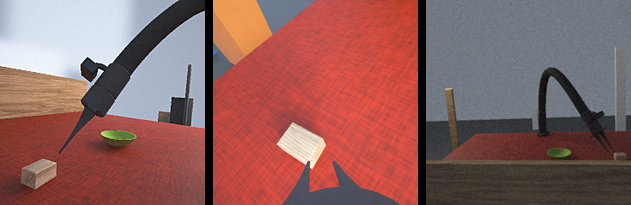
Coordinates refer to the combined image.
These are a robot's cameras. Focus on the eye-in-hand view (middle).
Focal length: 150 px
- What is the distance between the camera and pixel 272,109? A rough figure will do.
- ~273 millimetres
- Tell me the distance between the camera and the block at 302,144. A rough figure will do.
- ~192 millimetres
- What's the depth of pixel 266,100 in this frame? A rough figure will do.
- ~288 millimetres
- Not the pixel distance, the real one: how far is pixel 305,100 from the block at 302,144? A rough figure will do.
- ~94 millimetres
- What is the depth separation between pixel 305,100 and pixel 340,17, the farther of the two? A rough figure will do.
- ~131 millimetres
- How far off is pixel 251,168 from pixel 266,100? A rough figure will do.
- ~119 millimetres
